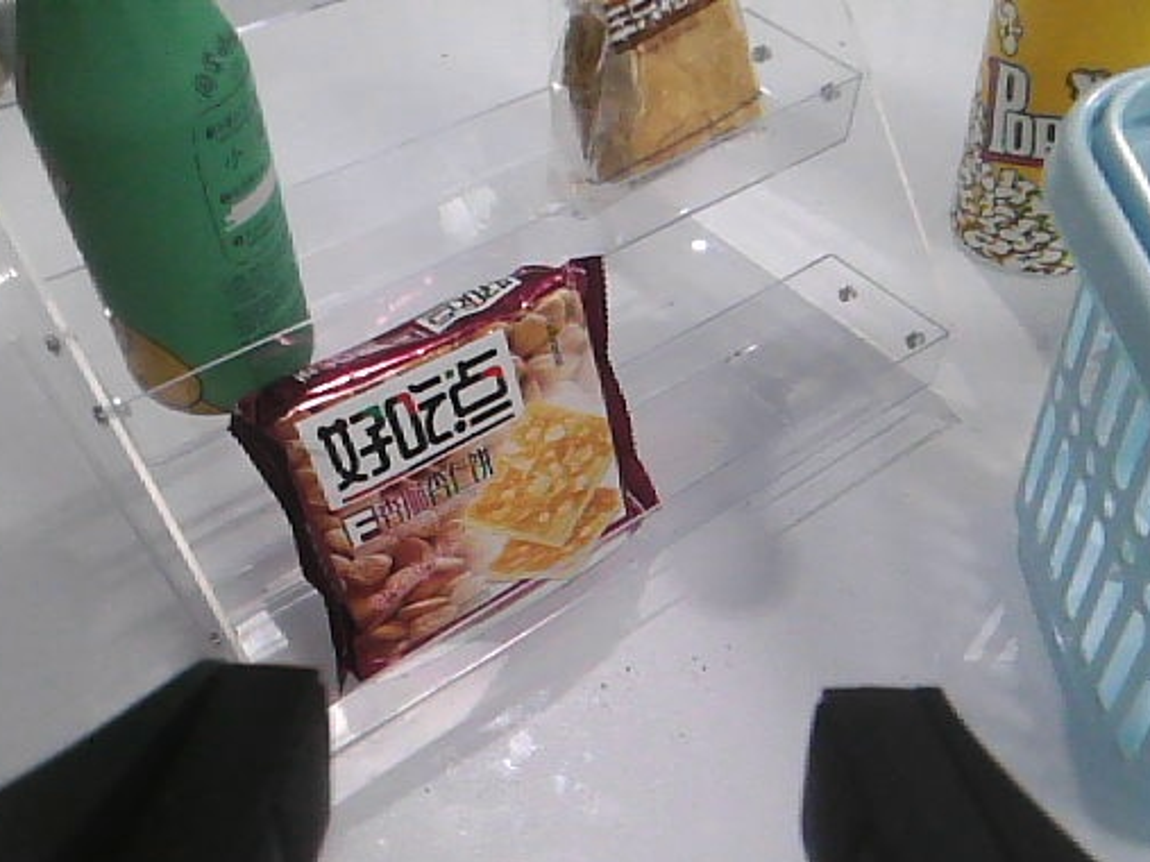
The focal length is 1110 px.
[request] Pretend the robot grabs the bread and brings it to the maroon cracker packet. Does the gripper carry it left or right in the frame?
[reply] Left
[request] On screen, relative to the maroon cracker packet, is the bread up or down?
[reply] Up
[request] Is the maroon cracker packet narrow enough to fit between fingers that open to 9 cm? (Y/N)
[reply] N
